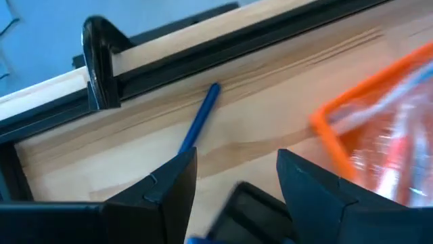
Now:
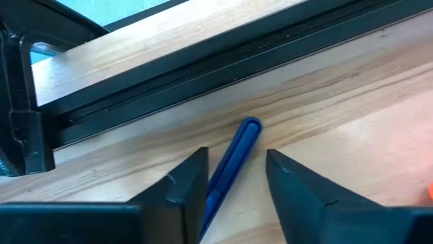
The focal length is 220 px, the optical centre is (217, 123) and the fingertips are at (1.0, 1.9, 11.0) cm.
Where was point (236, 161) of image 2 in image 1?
[206, 110]
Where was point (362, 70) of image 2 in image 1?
[272, 62]
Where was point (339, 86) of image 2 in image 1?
[261, 70]
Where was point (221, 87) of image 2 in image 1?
[203, 68]
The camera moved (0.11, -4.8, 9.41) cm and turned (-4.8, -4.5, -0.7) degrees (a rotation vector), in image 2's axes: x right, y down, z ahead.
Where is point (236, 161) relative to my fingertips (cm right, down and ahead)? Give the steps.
Same point in image 1: (206, 110)
Lens distortion: small
Without the rotation = (206, 110) rotated by (4.8, 4.5, 0.7) degrees = (224, 91)
Shift in y = 91 - 161 = -70 px
Pixels from centre = 91 - 123 = -32 px
Depth = (focal length * move down - pixels from centre * move ahead) / shift = (220 * (-4.8) - (-32) * 9.41) / (-70) = (-1056 - (-301.12)) / (-70) = -754.88 / (-70) = 10.8 cm
Right of the camera = (x - centre x) * depth / focal length = (236 - 217) * 10.8 / 220 = 0.9 cm
Down from the camera = (y - centre y) * depth / focal length = (161 - 123) * 10.8 / 220 = 1.9 cm
From the fingertips = (right, down, depth) - fingertips = (0.9, 1.9, 10.8) - (1.0, 1.9, 11.0) = (-0.1, 0.0, -0.2) cm
Between the fingers? yes
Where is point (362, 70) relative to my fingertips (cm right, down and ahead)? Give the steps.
Same point in image 1: (272, 62)
Lens distortion: small
Without the rotation = (272, 62) rotated by (4.8, 4.5, 0.7) degrees = (293, 41)
Shift in x = 293 - 362 = -69 px
Pixels from centre = 293 - 217 = 76 px
Depth = (focal length * move right - pixels from centre * move ahead) / shift = (220 * 0.11 - 76 * 9.41) / (-69) = (24.2 - 715.16) / (-69) = -690.96 / (-69) = 10.0 cm
Right of the camera = (x - centre x) * depth / focal length = (362 - 217) * 10.0 / 220 = 6.6 cm
Down from the camera = (y - centre y) * depth / focal length = (70 - 123) * 10.0 / 220 = -2.4 cm
From the fingertips = (right, down, depth) - fingertips = (6.6, -2.4, 10.0) - (1.0, 1.9, 11.0) = (5.6, -4.3, -1.0) cm
Between the fingers? no
